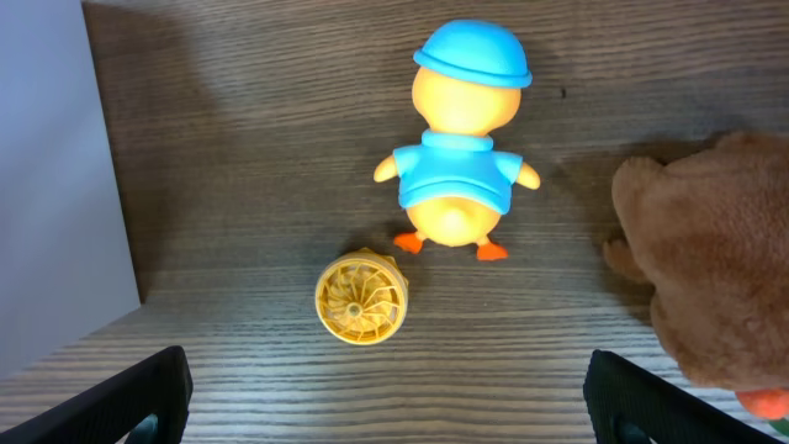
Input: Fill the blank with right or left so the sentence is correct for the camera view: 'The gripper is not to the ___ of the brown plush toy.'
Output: right
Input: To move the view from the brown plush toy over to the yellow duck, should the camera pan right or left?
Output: left
